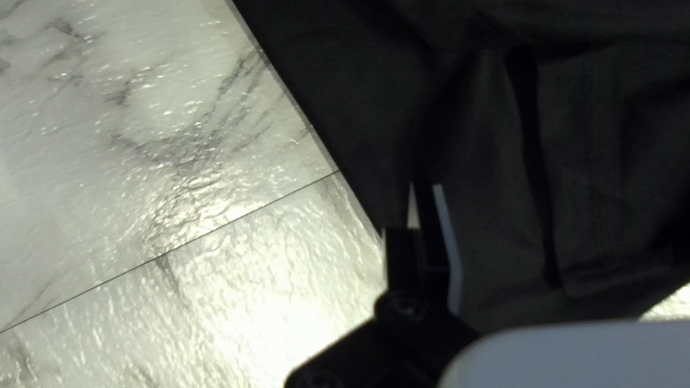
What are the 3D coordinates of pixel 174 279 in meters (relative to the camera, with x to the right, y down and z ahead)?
(-0.078, 0.039, 0.252)

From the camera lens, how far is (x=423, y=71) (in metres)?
0.23

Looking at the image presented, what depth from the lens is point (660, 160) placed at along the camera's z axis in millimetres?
226

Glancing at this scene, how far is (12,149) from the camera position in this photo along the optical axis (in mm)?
237

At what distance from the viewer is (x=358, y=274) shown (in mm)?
253

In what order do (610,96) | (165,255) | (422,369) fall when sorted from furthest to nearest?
(165,255), (610,96), (422,369)

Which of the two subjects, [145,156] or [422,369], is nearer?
[422,369]

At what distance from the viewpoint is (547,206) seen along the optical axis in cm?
22.9

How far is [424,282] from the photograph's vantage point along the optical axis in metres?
0.11

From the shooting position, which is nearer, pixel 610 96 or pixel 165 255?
pixel 610 96

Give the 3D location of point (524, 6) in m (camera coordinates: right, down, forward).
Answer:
(0.064, -0.066, 0.193)

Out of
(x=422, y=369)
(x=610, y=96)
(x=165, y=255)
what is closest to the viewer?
(x=422, y=369)

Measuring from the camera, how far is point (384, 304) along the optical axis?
0.10 meters

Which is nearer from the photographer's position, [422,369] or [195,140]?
[422,369]

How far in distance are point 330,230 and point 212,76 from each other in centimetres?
8.3

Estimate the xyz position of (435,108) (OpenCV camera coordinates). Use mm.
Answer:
(38, -36, 228)

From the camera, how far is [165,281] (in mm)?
252

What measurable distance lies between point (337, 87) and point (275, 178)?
0.05m

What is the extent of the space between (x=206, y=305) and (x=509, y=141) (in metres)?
0.15

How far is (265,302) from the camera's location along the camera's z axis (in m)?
0.26

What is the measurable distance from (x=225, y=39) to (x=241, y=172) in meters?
0.06

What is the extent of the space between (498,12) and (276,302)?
0.512ft

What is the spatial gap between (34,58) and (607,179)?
242 millimetres
